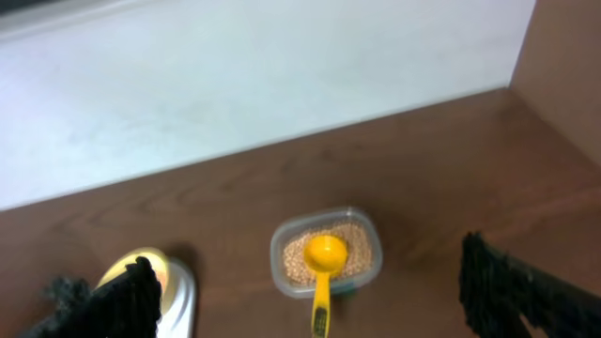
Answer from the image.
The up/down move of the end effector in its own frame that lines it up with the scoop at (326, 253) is 241 millimetres down.
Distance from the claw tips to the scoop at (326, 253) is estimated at 384 millimetres.
